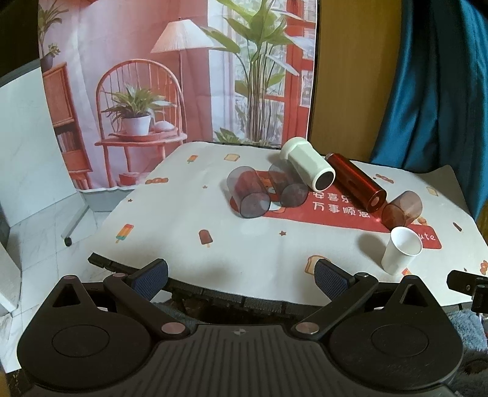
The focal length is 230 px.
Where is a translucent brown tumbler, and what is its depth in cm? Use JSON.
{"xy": [246, 188], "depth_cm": 42.8}
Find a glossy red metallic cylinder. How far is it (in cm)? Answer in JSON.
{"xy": [370, 194], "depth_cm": 43.9}
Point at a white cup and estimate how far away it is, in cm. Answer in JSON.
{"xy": [400, 259], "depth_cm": 29.8}
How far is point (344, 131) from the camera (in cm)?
73.5
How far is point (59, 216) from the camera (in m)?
1.176
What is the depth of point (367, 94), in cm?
59.2
